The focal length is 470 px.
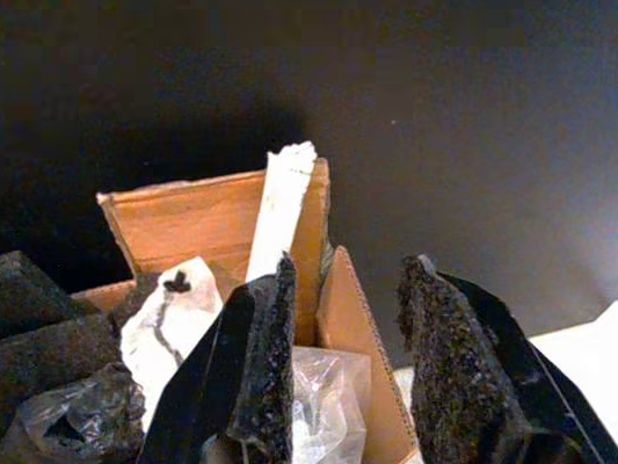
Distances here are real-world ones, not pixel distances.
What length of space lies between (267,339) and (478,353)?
0.108ft

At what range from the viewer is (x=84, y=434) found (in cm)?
33.5

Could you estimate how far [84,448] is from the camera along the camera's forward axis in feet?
1.105

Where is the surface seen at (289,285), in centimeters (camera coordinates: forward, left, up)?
(9.5, 0.4, -1.1)

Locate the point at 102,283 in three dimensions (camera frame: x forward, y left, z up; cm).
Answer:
(41.1, 18.2, -4.6)

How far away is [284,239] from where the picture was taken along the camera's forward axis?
31.6 cm

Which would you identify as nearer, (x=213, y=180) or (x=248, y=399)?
(x=248, y=399)

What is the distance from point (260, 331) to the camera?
3.04 inches

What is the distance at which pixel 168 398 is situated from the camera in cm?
7.0

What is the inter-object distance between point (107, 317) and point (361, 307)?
7.57 inches

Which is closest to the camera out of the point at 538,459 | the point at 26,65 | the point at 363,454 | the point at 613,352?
the point at 538,459

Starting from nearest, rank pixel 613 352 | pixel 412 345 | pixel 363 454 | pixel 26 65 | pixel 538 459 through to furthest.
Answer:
pixel 538 459
pixel 412 345
pixel 26 65
pixel 363 454
pixel 613 352

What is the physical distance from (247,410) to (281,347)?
0.017 meters

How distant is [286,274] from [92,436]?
12.63 inches

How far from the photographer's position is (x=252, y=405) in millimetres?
65

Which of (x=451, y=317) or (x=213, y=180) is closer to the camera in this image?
(x=451, y=317)

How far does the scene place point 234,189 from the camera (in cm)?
30.7

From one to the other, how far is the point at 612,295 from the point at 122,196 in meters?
0.787

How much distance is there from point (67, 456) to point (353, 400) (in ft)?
0.697

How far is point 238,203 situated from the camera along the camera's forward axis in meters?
0.317

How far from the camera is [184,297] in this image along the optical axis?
1.062 ft

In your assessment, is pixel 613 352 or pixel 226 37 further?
pixel 613 352

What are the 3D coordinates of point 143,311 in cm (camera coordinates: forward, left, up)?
(31.9, 11.3, -5.4)
